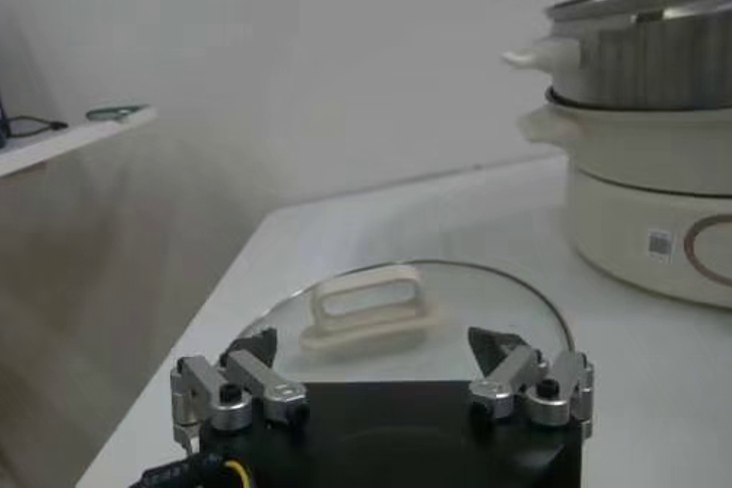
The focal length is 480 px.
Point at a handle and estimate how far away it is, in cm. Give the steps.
Location: (553, 53)
Opposite edges: (502, 56), (579, 56)
Size in pixels = 579 - 502 = 77 px
Actual size ≈ 5.9 cm
Distance from the camera = focal length * actual size / size in pixels = 480 * 5.9 / 77 = 36.8 cm
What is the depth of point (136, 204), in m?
0.842
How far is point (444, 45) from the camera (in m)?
0.690
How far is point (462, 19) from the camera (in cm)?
67.4
